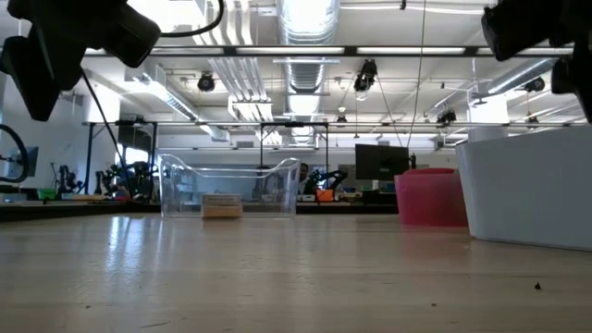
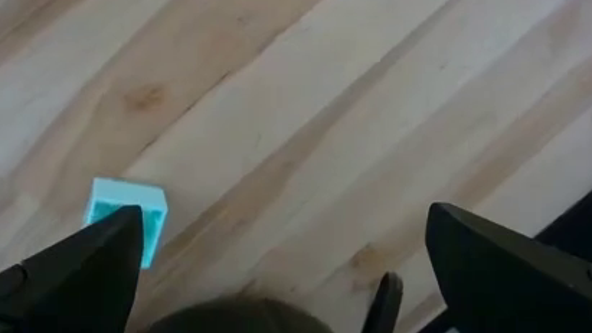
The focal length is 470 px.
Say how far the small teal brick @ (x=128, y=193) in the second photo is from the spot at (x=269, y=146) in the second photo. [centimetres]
7.1 cm
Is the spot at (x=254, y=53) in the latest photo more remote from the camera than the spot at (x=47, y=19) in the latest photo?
yes
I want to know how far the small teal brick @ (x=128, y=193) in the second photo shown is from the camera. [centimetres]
19.8 cm
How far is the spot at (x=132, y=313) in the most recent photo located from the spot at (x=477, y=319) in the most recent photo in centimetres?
20.1 cm
